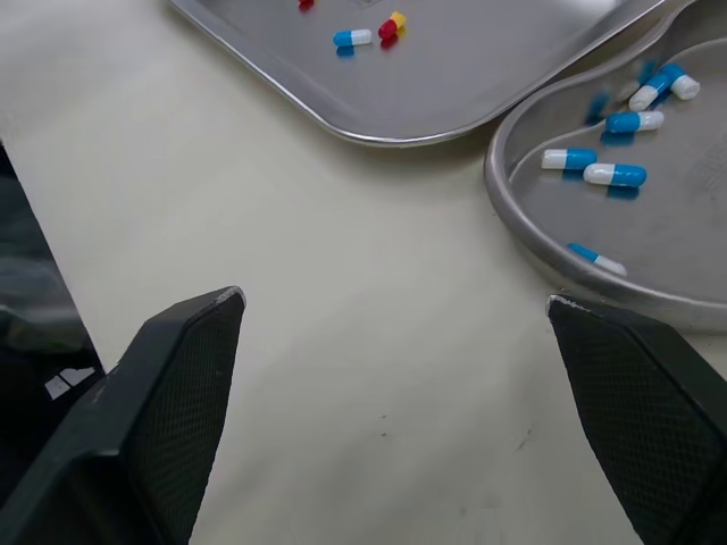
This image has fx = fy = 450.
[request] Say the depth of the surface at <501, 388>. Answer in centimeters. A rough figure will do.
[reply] 13 cm
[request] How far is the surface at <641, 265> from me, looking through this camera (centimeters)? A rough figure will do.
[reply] 15 cm
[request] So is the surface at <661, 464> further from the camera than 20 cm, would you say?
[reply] Nope
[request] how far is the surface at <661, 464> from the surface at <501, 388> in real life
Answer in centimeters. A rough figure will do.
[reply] 6 cm
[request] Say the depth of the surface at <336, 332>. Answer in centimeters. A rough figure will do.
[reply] 15 cm
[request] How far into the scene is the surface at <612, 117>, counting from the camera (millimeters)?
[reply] 169 mm
